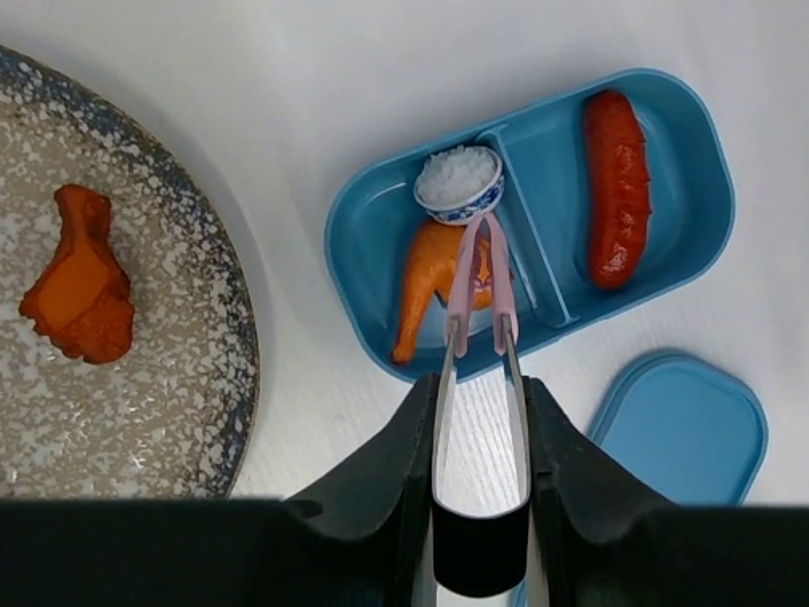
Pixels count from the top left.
Do we move right or left to line up with the orange morsel at x=77, y=304?
left
how far sideways is the red sausage from the tool tip
I need it in m. Number only. Count left as positive.
-0.058
Which direction, left or right, aligns the end effector with the plate at x=373, y=224?
left
